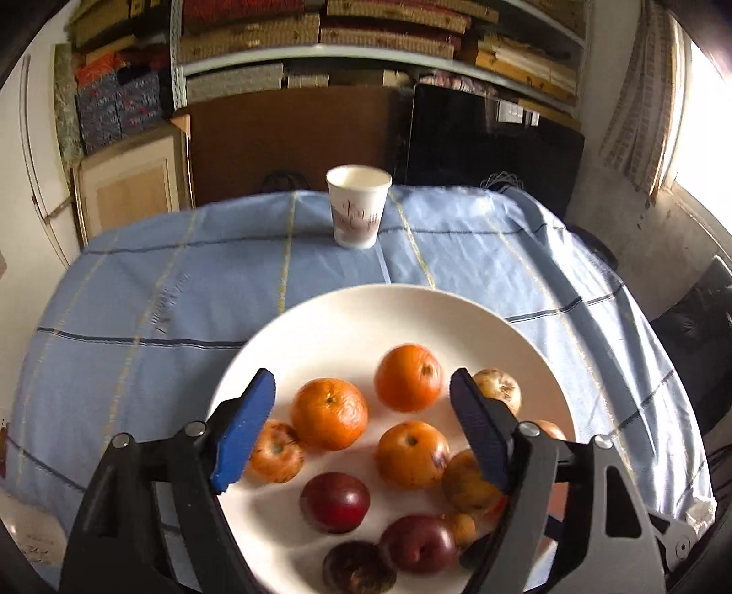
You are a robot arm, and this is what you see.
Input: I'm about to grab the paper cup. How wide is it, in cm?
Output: Around 5.9 cm across.
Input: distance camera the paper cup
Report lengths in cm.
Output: Roughly 27.6 cm.
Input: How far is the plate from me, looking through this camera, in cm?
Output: The depth is 22.7 cm.
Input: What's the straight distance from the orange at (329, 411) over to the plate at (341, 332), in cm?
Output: Somewhere around 8.5 cm.
